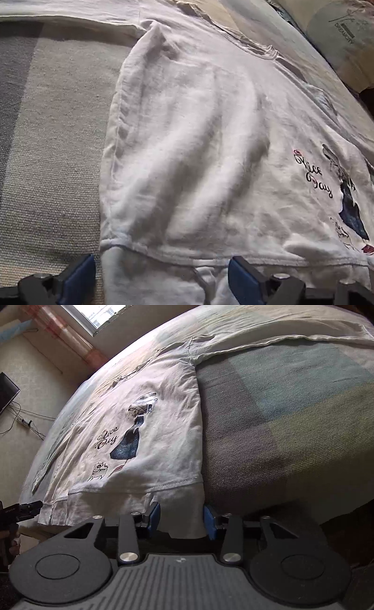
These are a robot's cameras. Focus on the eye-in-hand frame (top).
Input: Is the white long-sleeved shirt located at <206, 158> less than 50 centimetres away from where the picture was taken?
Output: yes
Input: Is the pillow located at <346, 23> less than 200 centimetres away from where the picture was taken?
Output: yes
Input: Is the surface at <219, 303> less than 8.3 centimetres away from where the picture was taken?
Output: no
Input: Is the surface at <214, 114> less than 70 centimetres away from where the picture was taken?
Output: yes
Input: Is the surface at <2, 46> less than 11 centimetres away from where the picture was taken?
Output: no
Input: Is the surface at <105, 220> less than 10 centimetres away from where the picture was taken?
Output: no
